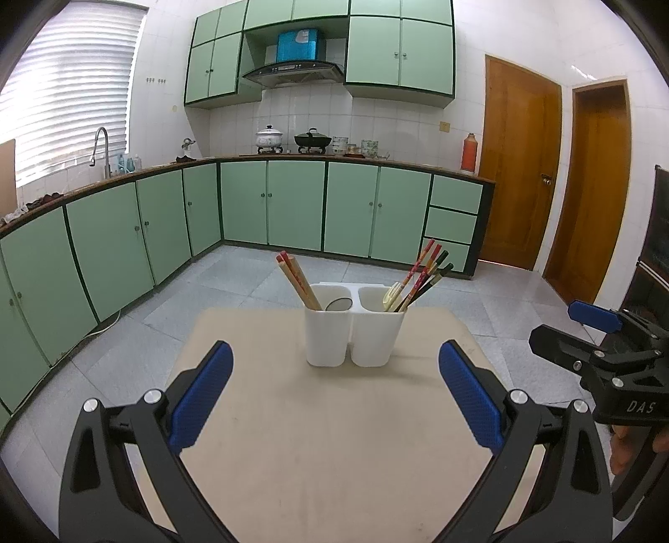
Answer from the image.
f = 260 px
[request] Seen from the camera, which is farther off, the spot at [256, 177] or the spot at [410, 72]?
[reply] the spot at [256, 177]
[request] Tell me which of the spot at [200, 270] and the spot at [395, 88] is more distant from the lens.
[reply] the spot at [200, 270]
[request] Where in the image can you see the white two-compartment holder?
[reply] [354, 334]
